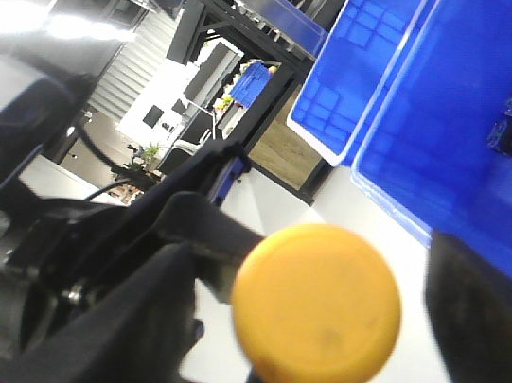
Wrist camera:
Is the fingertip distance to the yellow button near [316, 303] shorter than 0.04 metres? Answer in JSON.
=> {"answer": true}
